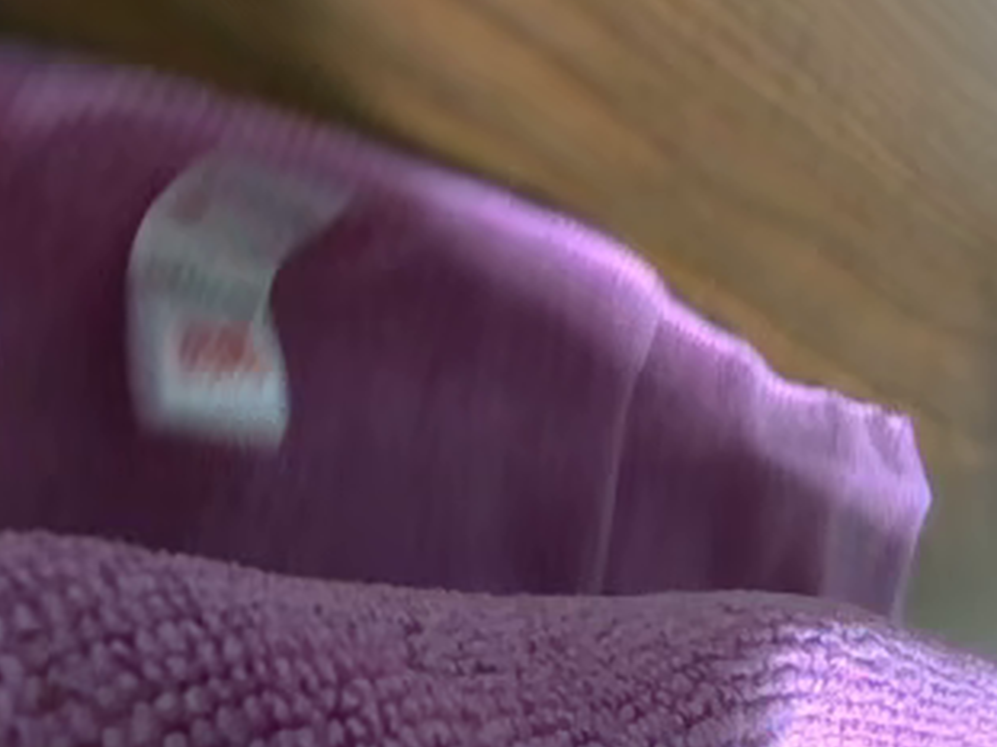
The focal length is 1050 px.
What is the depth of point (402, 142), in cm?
15.5
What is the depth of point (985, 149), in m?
0.357
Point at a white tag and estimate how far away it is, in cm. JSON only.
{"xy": [238, 213], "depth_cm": 13.2}
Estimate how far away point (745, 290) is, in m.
0.239
